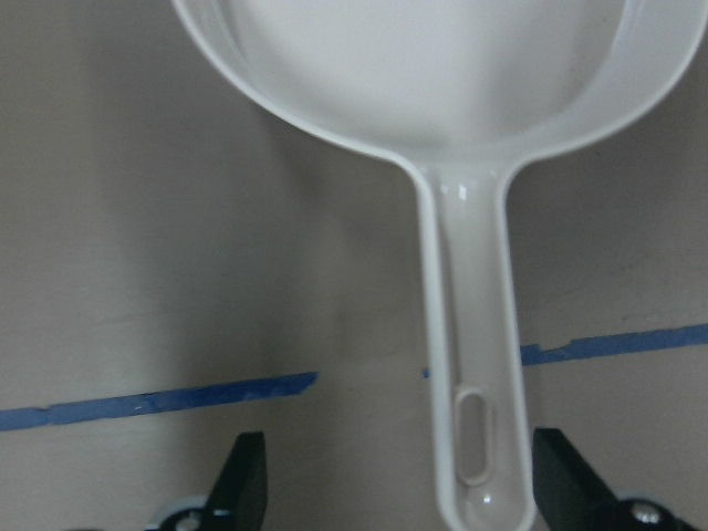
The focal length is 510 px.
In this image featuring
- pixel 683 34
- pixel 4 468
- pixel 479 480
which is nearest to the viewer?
pixel 479 480

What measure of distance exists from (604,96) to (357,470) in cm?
23.7

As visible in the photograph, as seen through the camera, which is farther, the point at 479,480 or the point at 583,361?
the point at 583,361

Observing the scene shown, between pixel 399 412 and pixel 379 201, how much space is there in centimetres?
11.5

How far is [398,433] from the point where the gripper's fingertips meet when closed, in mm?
128

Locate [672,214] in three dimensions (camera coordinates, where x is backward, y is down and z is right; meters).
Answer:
(-0.280, -0.029, 0.172)

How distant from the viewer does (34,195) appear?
0.264m

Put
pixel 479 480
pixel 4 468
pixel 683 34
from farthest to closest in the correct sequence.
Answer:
pixel 4 468 → pixel 683 34 → pixel 479 480

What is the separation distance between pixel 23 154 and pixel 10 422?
14.1 cm

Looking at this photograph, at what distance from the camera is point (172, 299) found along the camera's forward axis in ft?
0.891

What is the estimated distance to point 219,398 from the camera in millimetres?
276

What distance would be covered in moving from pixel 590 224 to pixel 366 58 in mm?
148

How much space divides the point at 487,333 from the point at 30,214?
0.237 m

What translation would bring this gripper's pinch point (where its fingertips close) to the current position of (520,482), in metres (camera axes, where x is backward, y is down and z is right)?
(-0.057, 0.034, 0.057)

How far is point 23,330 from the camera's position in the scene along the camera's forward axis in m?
0.269

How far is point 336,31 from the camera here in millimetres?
257

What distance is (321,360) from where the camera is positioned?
0.278 meters

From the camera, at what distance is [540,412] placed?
0.938ft

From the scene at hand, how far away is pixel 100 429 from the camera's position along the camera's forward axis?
0.274 meters

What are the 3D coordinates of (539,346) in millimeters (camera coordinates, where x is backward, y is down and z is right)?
(-283, 44, 100)

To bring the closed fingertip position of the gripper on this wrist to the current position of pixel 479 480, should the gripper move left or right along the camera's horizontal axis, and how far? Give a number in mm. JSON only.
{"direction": "right", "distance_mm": 42}

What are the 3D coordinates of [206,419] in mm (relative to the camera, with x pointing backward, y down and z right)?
(-277, 82, -81)

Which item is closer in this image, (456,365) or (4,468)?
(456,365)

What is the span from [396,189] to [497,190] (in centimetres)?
5.7

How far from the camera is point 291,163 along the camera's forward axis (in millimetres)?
269

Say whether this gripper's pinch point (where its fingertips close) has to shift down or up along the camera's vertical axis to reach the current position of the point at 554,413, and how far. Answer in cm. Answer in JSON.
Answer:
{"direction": "down", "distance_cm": 2.4}

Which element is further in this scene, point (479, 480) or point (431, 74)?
point (431, 74)
